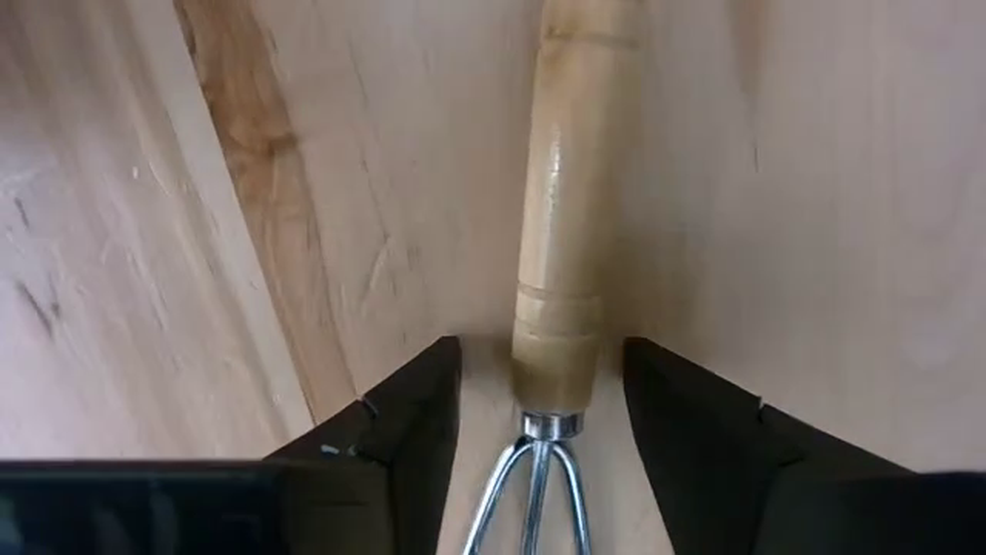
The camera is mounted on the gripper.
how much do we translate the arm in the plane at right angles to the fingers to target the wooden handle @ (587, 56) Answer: right 0.5 cm, then up 6.2 cm
